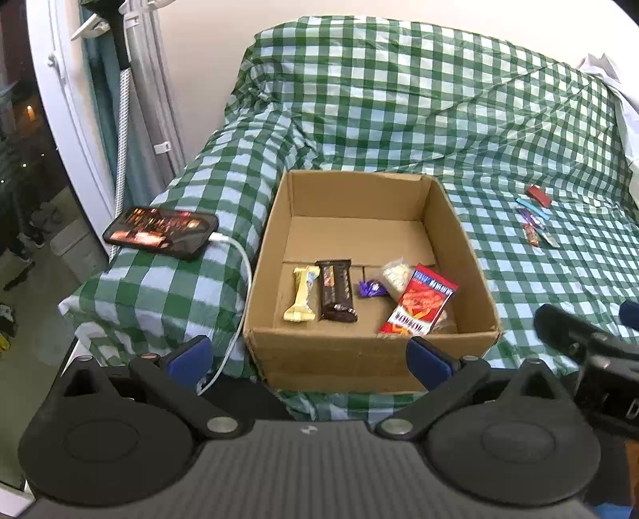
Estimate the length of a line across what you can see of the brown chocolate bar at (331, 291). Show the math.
Real size ≈ 4.7 cm
Edges: (319, 292), (351, 290)
Size in pixels = √((351 - 319)² + (292 - 290)²) = 32 px
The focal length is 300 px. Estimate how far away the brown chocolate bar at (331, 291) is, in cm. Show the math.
Depth = focal length × real size / size in pixels = 300 × 4.7 / 32 = 44.1 cm
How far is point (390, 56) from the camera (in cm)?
60.2
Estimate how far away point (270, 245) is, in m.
0.414
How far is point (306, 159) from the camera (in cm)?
71.9
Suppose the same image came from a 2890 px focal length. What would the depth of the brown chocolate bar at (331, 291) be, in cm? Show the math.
Depth = focal length × real size / size in pixels = 2890 × 4.7 / 32 = 424.5 cm
